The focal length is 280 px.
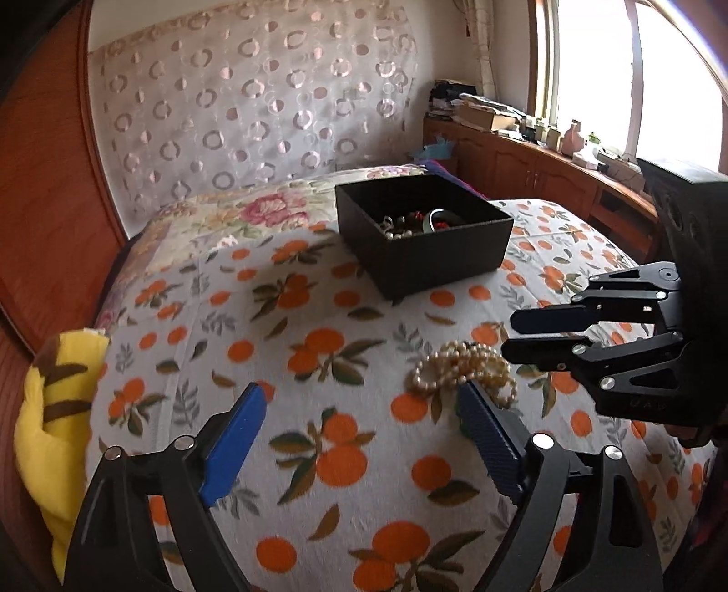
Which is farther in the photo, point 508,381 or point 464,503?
point 508,381

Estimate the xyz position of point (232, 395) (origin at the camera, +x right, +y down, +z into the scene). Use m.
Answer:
(-0.086, 0.056, 0.164)

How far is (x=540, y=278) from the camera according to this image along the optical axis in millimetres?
243

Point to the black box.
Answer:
(423, 232)

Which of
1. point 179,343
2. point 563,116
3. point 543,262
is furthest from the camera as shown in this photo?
point 563,116

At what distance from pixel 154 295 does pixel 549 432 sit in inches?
14.58

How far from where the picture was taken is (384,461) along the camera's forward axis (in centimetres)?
13.5

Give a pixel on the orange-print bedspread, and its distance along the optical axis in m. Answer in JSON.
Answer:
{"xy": [346, 410], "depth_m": 0.158}

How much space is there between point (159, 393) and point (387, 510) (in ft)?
0.567

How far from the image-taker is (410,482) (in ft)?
0.412

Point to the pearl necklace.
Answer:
(464,369)

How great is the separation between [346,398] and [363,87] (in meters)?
2.141

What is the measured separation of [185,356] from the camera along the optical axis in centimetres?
18.5

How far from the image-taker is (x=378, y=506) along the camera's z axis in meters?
0.117

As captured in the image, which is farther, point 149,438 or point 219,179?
point 219,179

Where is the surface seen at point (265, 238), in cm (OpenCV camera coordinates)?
(-11.3, -8.3, 30.4)

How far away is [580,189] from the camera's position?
3.107ft

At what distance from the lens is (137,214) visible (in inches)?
58.07

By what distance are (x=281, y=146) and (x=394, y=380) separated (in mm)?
2007

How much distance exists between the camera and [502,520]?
10.3cm
